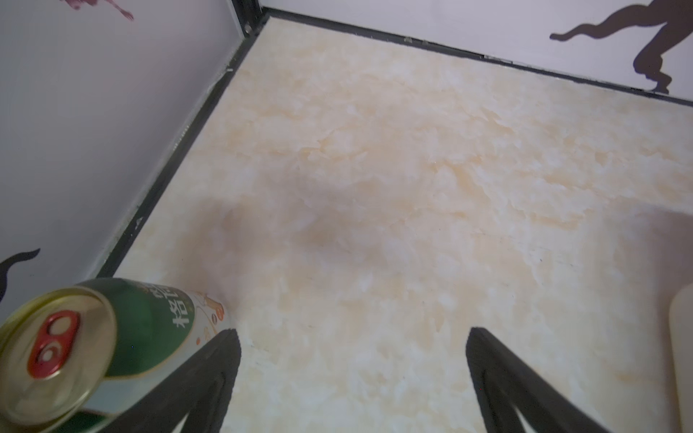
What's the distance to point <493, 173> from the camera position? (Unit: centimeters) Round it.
Approximately 28 centimeters
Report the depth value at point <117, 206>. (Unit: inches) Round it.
Approximately 10 inches
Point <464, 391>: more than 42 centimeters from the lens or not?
No
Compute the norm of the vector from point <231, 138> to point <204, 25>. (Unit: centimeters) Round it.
Approximately 18 centimeters
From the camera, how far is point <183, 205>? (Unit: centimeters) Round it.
Approximately 25 centimeters
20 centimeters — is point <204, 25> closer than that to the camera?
No
